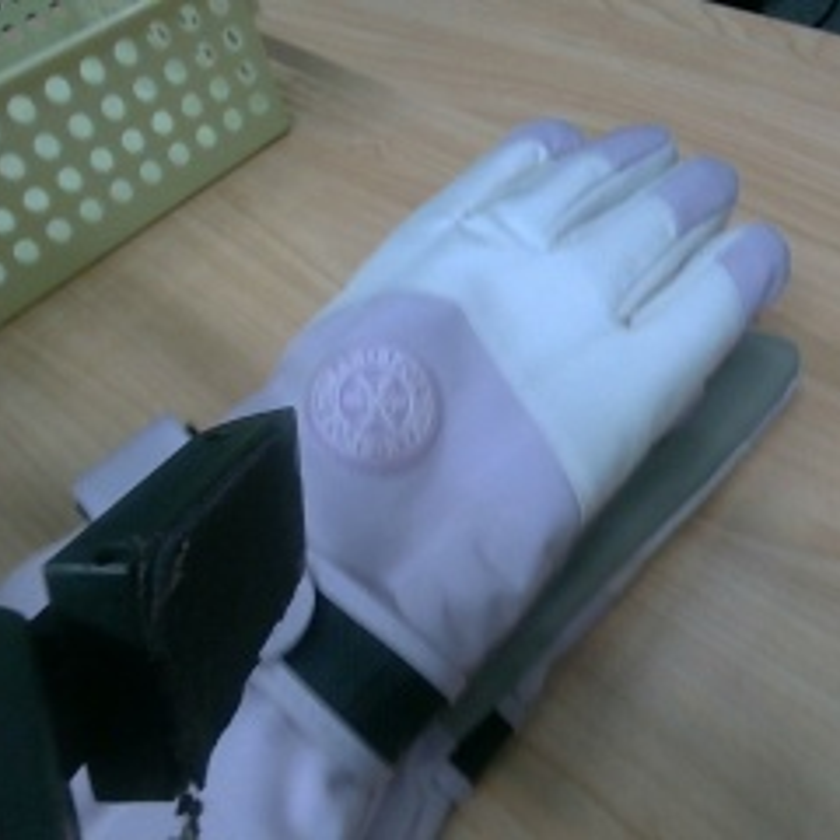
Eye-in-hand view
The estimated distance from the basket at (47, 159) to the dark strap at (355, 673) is 25.6 cm.
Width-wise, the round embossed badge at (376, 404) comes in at 2.9 cm.
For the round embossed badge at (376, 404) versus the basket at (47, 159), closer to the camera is the round embossed badge.
